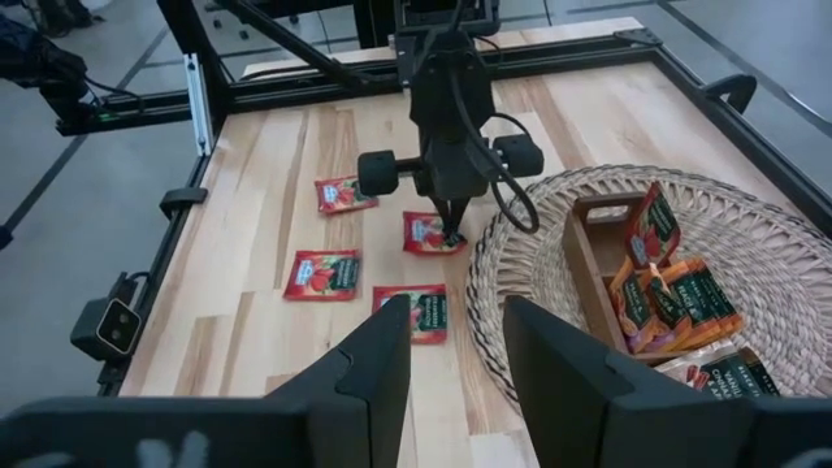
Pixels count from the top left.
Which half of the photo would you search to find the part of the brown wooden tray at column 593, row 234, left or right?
Right

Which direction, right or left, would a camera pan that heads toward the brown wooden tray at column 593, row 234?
Right

